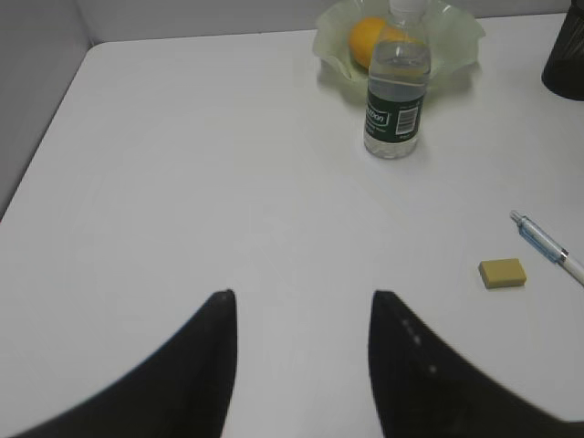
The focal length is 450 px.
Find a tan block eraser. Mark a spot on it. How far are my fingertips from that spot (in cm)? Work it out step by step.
Where the fingertips would meet: pixel (302, 336), depth ≈ 12.0 cm
Tan block eraser: pixel (503, 271), depth ≈ 38.2 cm
Ahead = object depth - fingertip depth = 38.2 - 12.0 = 26.2 cm
Right of the fingertips ≈ 17.6 cm
Down from the fingertips ≈ 2.2 cm
Distance = sqrt(ahead^2 + right^2 + down^2) = sqrt(26.2^2 + 17.6^2 + 2.2^2) = 31.6 cm
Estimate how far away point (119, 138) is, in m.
0.54
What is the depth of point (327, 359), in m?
0.35
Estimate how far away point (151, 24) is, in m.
0.68
